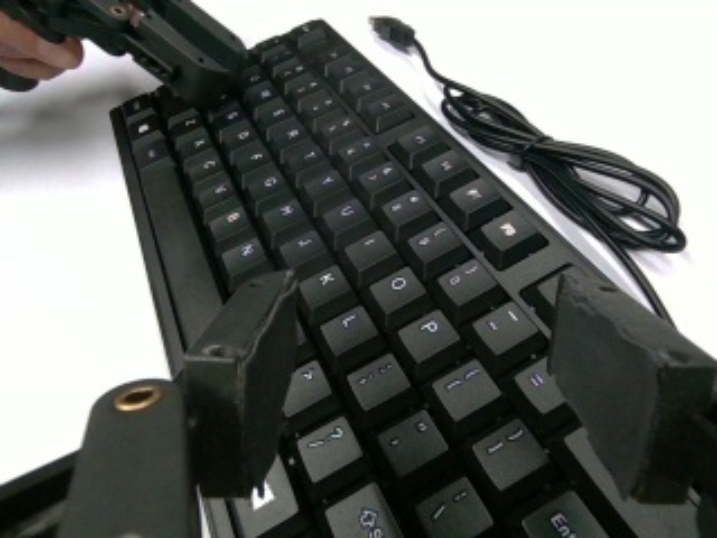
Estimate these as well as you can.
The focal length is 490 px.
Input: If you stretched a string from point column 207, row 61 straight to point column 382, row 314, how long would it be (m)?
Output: Approx. 0.158 m.
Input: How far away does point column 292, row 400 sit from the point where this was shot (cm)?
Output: Approx. 13.5 cm.
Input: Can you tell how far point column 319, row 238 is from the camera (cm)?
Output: Approx. 17.0 cm.
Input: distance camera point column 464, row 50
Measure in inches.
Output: Approx. 10.4 in.
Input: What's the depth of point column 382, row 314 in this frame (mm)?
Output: Approx. 147 mm.
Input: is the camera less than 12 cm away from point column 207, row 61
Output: No.
